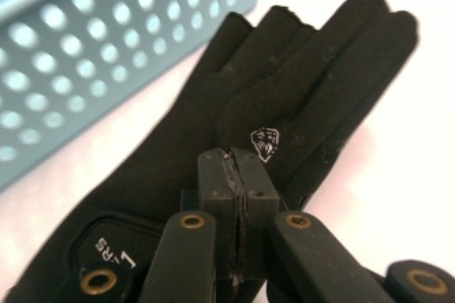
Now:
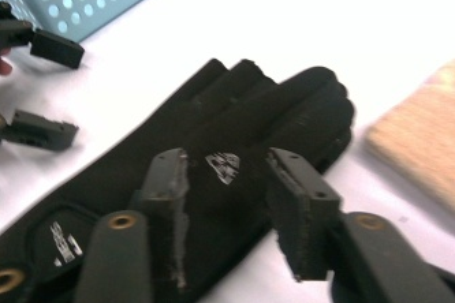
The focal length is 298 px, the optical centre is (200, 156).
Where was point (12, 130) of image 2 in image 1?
moved
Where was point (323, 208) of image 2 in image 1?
on the gripper
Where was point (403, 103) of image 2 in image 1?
out of view
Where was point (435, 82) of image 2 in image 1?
out of view
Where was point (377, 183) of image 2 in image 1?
out of view
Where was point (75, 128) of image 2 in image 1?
out of view
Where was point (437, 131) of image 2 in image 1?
out of view
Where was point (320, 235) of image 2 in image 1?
on the gripper
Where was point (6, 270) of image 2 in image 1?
on the gripper
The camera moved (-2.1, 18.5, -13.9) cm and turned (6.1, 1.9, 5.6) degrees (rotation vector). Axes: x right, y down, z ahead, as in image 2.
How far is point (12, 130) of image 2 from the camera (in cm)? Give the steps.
In image 1: it moved, so can't triangulate
Depth by eye ~ 18.2 cm
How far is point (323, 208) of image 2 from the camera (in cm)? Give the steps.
In image 1: it moves with the camera, so can't triangulate
Depth by eye ~ 7.0 cm
